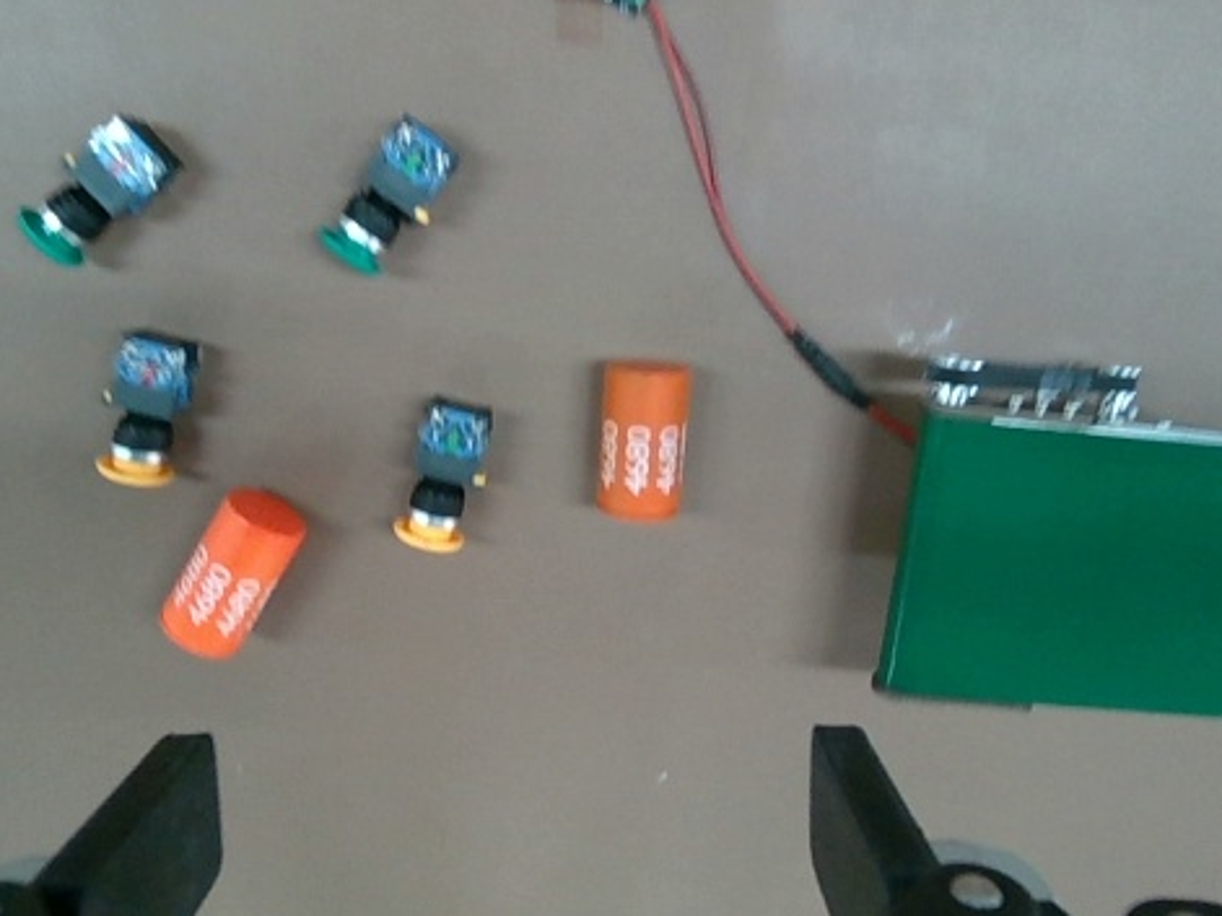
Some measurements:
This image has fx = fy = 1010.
**Question:** Do you know how wide the orange cylinder seen at (250, 543) is? Report lengths in centimetres. Roughly is fine. Don't use digits.
**Answer:** four centimetres

**Question:** Quick question, how long is the orange cylinder seen at (250, 543)? Report lengths in centimetres. Roughly is fine. Don't use digits.
**Answer:** nine centimetres

**Question:** Where along the depth axis is the orange cylinder seen at (250, 543), counting from the camera? Report lengths in centimetres. Roughly is fine. Don't use digits.
**Answer:** fifty-two centimetres

